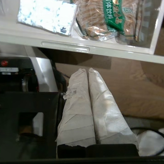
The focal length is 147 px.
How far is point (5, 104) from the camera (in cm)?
33.1
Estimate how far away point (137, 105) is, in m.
1.055
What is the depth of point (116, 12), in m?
0.480
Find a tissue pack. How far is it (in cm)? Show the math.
Location: (46, 13)
Edges: (19, 8), (74, 20)
Size in the image = √((74 - 19)² + (20 - 8)²) = 56 px
True size ≈ 18.7 cm
Distance = focal length · true size / size in the image = 147 · 18.7 / 56 = 49.1 cm
